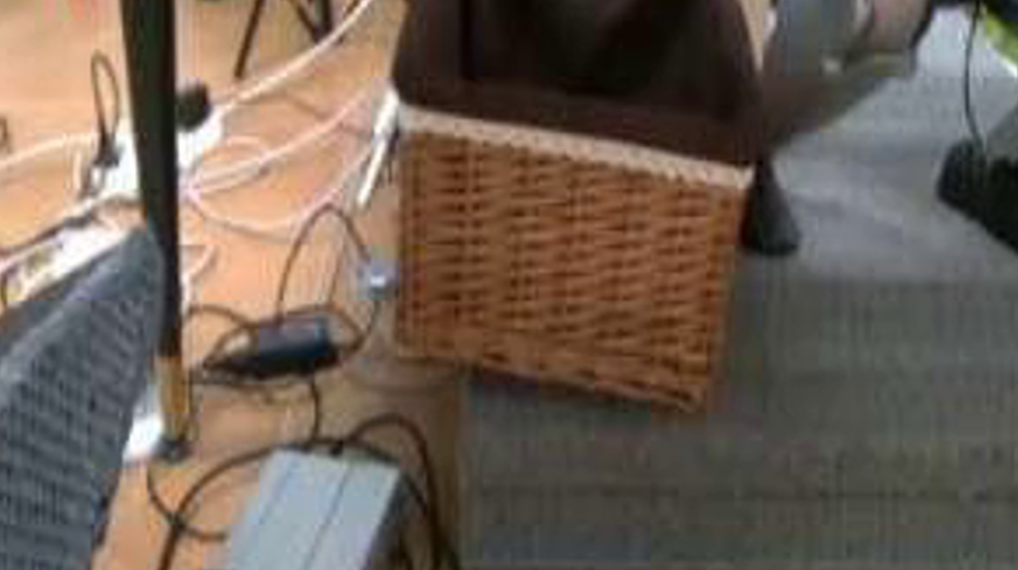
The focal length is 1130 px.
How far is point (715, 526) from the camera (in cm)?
98.4
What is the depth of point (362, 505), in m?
1.01
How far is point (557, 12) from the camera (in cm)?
128.5
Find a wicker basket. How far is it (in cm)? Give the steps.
Location: (564, 260)
Endpoints: (404, 232), (728, 288)
Span in the image = √((728 - 404)² + (288 - 232)²) = 329 px
True span ≈ 28.0 cm
Depth = focal length · true span / span in the image = 1130 · 28.0 / 329 = 96.2 cm
